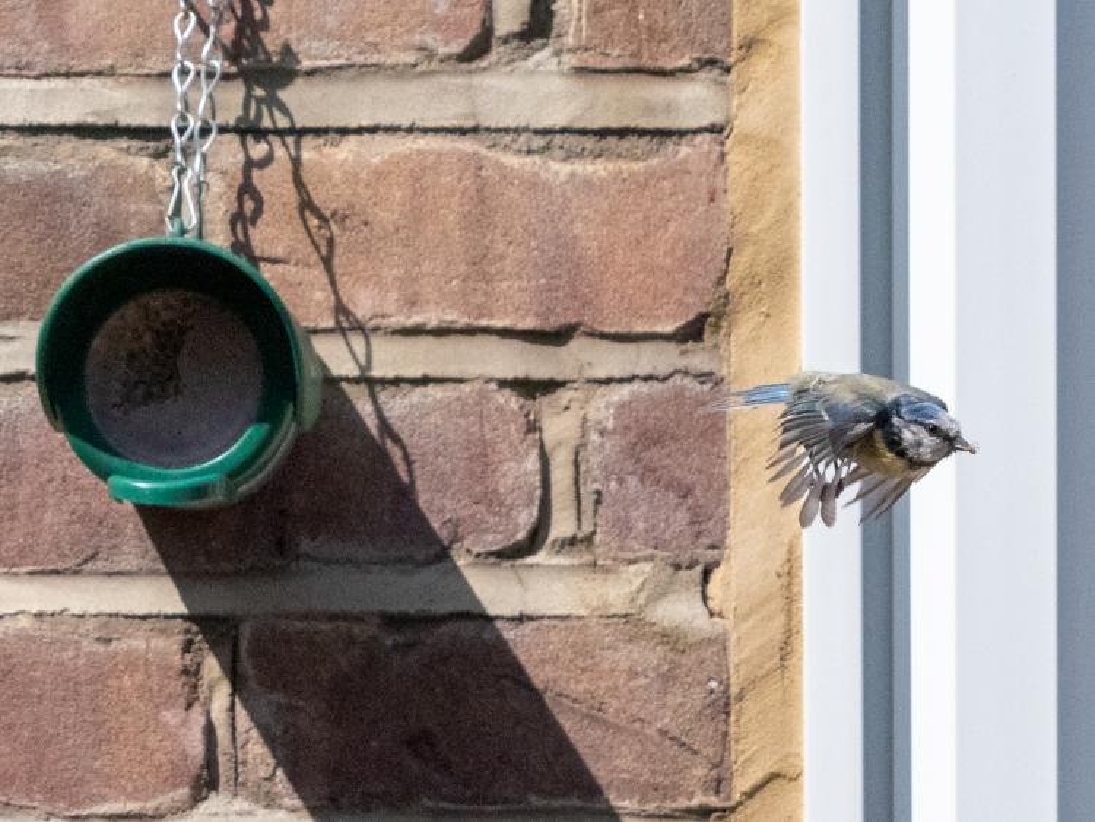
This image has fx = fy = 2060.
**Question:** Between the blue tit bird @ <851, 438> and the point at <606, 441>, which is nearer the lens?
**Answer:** blue tit bird @ <851, 438>

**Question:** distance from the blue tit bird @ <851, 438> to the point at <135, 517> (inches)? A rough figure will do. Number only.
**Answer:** 14

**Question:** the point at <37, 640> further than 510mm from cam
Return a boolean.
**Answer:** true

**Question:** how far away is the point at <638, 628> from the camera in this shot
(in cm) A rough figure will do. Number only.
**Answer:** 92

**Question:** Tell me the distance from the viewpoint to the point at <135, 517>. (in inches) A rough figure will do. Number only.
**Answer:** 36

